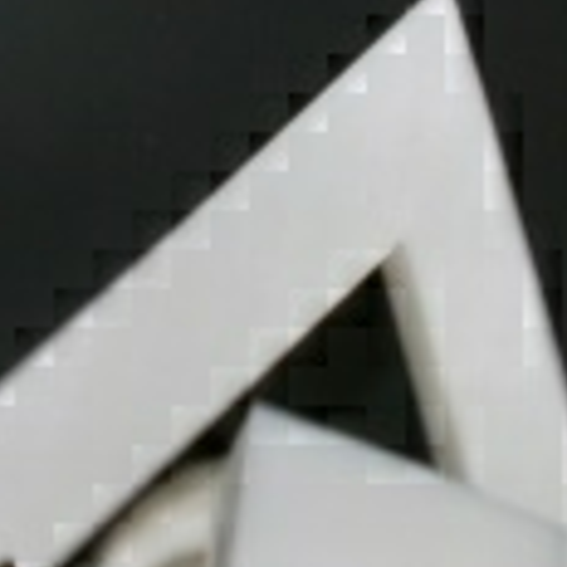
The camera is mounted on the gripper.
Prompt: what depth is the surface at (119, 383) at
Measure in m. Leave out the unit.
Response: 0.14

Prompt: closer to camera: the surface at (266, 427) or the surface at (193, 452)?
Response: surface at (266, 427)

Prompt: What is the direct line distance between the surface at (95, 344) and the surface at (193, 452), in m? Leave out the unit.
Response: 0.02

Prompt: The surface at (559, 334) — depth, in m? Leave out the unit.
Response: 0.18

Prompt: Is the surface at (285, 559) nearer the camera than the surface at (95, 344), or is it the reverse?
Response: surface at (285, 559)

